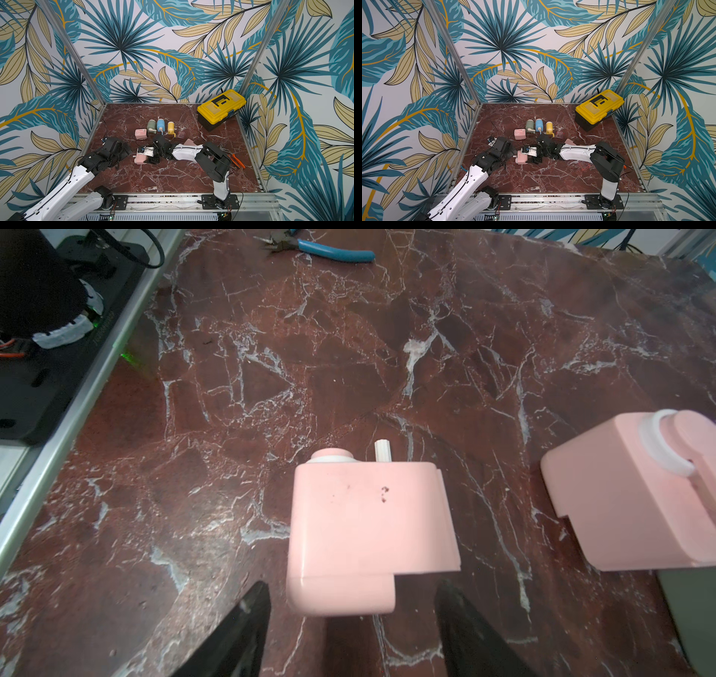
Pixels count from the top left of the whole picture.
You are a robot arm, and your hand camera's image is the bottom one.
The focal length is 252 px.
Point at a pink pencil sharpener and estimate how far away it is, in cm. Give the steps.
Pixel: (369, 516)
Endpoints: (290, 530), (456, 540)
Size in the image = √((456 - 290)² + (540 - 530)²) = 166 px
Physical size ≈ 7.6 cm
Depth = focal length × physical size / size in the image = 252 × 7.6 / 166 = 11.5 cm
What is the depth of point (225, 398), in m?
0.197
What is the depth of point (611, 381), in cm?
25.0
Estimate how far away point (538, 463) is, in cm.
20.2
